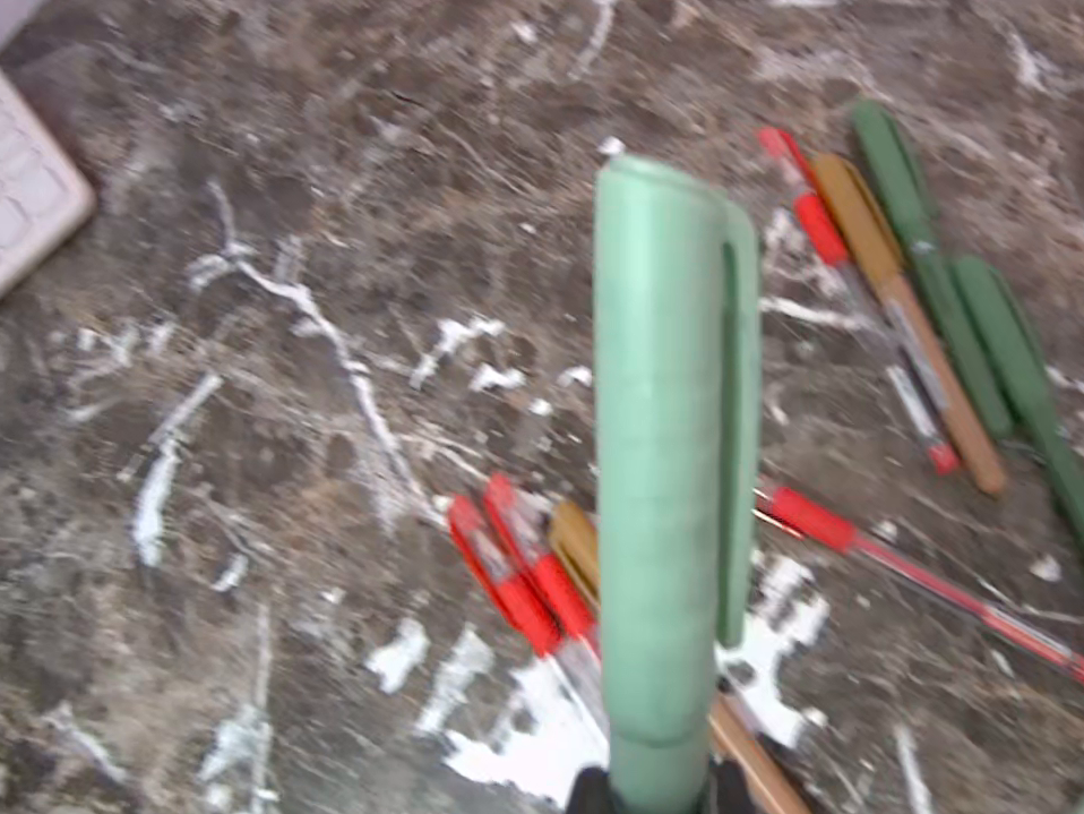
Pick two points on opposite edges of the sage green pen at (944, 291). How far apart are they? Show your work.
True span ≈ 13.9 cm
Endpoints: (862, 99), (1008, 439)
Span in pixels = sqrt((1008 - 862)^2 + (439 - 99)^2) = 370 px
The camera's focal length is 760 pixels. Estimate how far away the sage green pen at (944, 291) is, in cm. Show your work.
Depth = focal length * true span / span in pixels = 760 * 13.9 / 370 = 28.6 cm
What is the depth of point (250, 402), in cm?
33.3
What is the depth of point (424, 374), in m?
0.323
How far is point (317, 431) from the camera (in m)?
0.322
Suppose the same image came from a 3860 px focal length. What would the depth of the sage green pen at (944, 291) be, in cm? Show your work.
Depth = focal length * true span / span in pixels = 3860 * 13.9 / 370 = 145.0 cm
